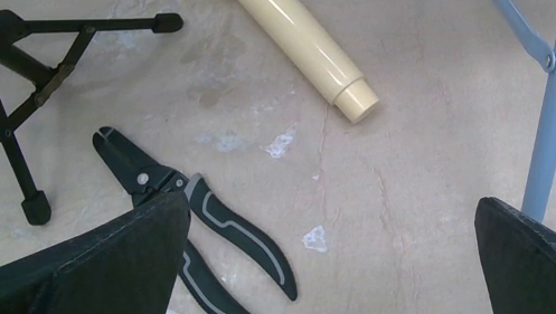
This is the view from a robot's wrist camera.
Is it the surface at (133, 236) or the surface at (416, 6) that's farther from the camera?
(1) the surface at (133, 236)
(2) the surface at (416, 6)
2
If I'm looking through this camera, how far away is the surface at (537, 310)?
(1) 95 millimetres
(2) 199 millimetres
1
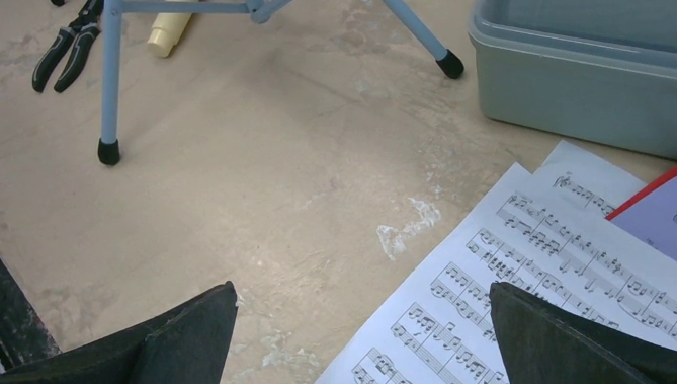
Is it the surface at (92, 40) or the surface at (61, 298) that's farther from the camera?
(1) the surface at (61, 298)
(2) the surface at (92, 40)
2
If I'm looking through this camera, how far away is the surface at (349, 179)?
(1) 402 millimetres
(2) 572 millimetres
1
